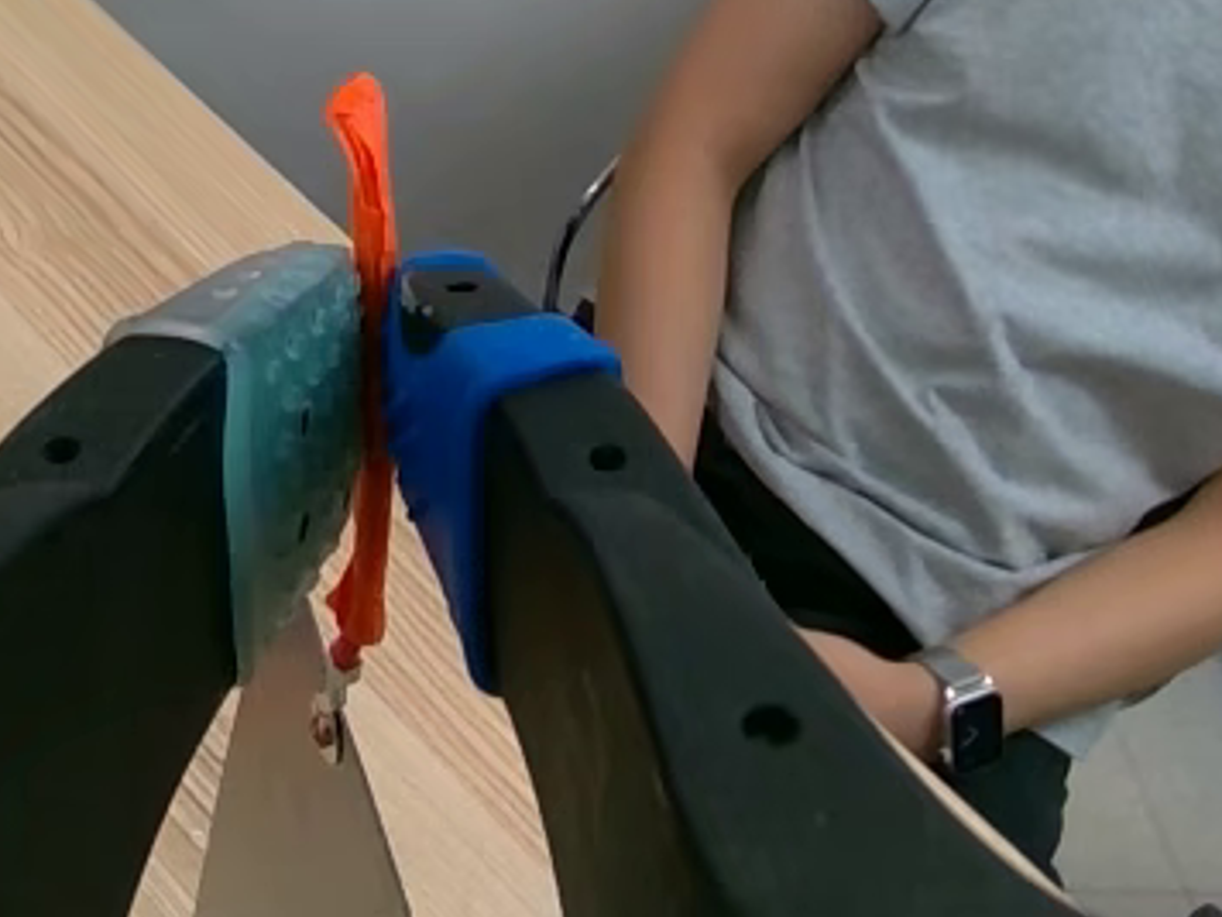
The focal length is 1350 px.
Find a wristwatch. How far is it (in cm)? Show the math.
Pixel: (969, 692)
Edges: (951, 650), (978, 767)
Size in the image = sqrt((978 - 951)^2 + (767 - 650)^2) = 120 px
Real size ≈ 6.4 cm
Depth = focal length * real size / size in the image = 1350 * 6.4 / 120 = 72.0 cm
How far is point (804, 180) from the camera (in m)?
0.818
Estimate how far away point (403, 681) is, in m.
0.479
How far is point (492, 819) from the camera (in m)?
0.453
